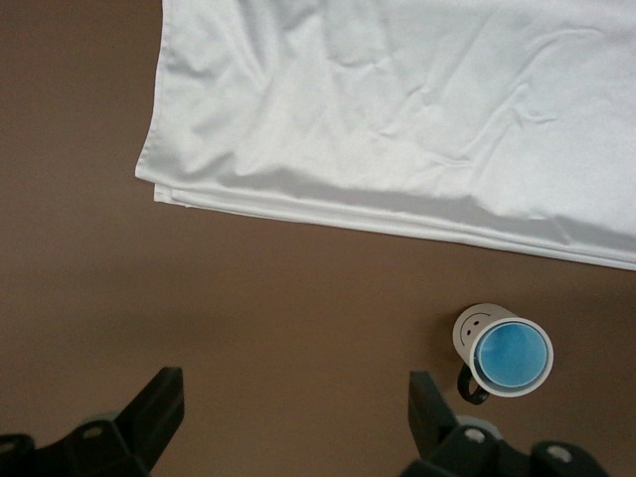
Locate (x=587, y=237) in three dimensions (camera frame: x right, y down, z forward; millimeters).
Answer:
(347, -7, 497)

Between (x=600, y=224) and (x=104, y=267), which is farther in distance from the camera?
(x=104, y=267)

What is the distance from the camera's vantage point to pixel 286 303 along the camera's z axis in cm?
53.0

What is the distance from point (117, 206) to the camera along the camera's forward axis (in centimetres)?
52.9

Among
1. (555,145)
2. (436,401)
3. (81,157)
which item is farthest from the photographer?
(81,157)

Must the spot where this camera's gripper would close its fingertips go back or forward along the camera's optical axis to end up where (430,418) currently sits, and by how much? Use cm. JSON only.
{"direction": "back", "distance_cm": 4.6}

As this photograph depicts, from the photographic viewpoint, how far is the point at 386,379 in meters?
0.533

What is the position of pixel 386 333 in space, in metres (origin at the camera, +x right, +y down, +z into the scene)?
(0.089, 0.124, 0.527)

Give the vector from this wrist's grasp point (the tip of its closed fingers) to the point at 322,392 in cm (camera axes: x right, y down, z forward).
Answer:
(1.2, 14.7, 37.5)

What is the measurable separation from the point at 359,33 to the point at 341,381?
0.465 m

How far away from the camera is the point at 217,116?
50.8cm

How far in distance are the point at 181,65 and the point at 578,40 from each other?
509mm

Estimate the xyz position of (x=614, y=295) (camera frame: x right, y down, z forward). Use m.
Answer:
(0.391, 0.071, 0.508)

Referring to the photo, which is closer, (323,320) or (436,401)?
(436,401)

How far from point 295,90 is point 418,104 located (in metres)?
0.161

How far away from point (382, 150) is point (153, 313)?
1.270 feet

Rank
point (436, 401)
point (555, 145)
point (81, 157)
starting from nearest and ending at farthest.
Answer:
point (436, 401)
point (555, 145)
point (81, 157)

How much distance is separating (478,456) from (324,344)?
1.466 ft

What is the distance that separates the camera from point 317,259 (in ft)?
1.712

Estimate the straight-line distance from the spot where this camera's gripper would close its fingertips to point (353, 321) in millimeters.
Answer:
370

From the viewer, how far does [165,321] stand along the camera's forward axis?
54.1 centimetres

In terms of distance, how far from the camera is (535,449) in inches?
3.85

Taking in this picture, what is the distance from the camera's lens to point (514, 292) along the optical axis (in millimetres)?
514

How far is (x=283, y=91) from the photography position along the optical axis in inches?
19.77

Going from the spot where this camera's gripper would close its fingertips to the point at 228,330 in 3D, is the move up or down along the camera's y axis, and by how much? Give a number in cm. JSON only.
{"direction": "down", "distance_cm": 6.1}

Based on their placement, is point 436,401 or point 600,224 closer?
point 436,401

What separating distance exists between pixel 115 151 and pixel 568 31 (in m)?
0.609
